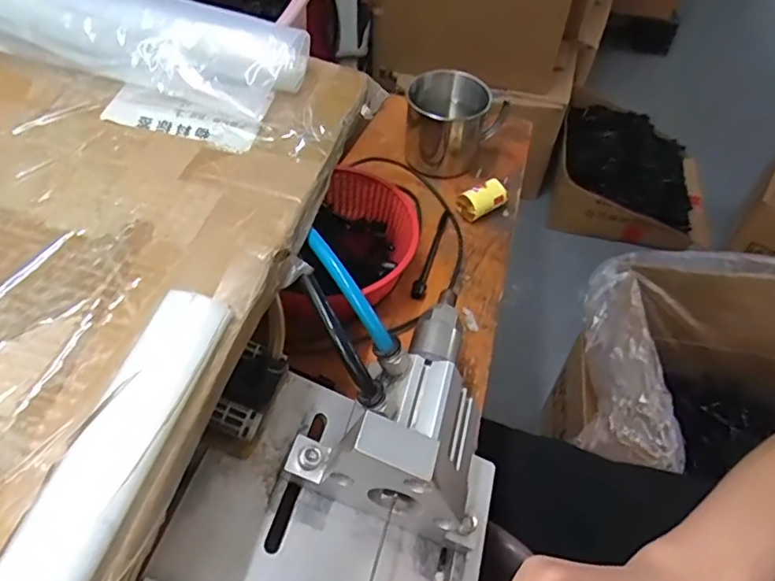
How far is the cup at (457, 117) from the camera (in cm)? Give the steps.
Edge pixels: (452, 69), (452, 178)
Actual size: about 9.8 cm
Size in the image = 178 - 69 = 109 px
Focal length: about 560 px
Depth = focal length * actual size / size in the image = 560 * 9.8 / 109 = 50.3 cm
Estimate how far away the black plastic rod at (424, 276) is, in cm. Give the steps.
Edge pixels: (446, 209), (416, 299)
Actual size: about 7.8 cm
Size in the image = sqrt((446 - 416)^2 + (299 - 209)^2) = 95 px
Depth = focal length * actual size / size in the image = 560 * 7.8 / 95 = 46.0 cm
